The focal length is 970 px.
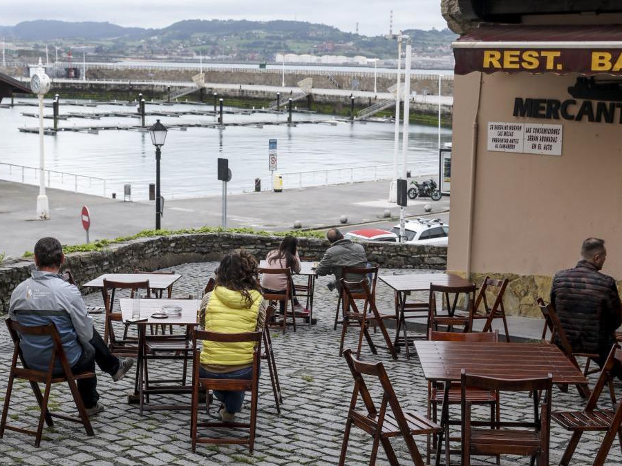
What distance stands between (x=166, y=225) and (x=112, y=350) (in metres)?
21.9

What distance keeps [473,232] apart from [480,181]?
704mm

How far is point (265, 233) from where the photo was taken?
1887cm

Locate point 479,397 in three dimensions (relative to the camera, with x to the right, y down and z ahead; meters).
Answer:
(1.22, 1.19, 7.05)

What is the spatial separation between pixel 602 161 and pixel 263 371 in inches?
209

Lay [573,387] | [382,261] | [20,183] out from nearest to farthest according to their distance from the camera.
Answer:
[573,387], [382,261], [20,183]

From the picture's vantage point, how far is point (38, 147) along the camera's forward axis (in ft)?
216

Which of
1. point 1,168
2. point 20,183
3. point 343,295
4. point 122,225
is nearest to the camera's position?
point 343,295

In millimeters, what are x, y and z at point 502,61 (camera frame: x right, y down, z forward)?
(2064, -1859, 10546)

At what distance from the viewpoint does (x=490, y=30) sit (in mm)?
11782

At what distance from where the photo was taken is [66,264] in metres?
14.4

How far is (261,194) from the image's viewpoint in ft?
132

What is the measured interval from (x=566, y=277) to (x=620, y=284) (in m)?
3.91

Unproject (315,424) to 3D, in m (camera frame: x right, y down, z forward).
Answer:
(0.04, 1.58, 8.04)

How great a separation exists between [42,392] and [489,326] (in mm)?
4302

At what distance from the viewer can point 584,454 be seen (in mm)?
7339

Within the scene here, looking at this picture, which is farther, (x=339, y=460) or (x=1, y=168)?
(x=1, y=168)

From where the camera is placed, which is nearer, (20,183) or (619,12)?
(619,12)

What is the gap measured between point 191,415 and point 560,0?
293 inches

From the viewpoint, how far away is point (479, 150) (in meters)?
13.1

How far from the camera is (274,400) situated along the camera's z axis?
8630 millimetres

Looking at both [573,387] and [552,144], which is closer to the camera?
[573,387]

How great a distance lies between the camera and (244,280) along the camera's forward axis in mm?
7573
